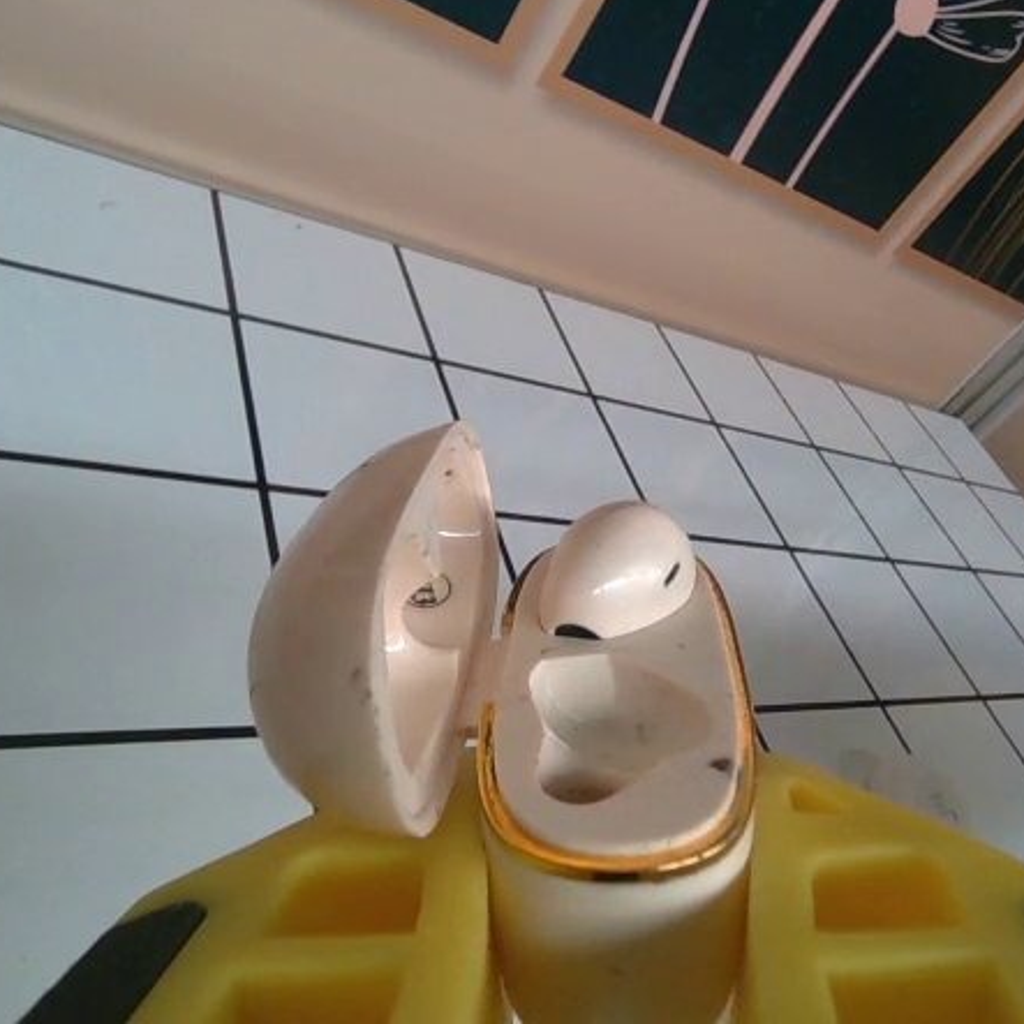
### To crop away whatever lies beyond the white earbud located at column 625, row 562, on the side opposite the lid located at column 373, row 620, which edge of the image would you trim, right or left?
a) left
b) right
b

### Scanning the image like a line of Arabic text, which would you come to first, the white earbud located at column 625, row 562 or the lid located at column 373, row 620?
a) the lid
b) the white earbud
b

